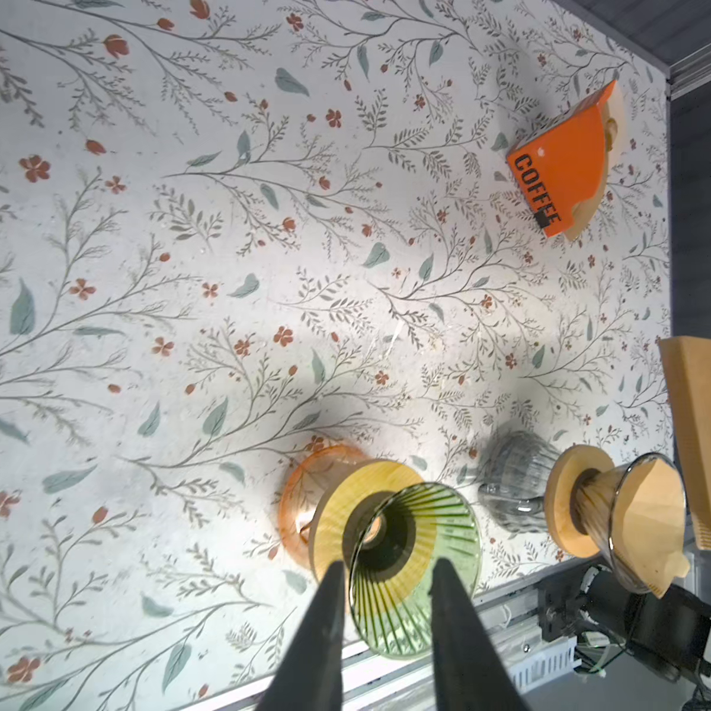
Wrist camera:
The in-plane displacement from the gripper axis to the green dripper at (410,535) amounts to 0.8 inches right and 6.2 inches down.
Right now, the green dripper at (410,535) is 8.5 inches from the gripper tips.
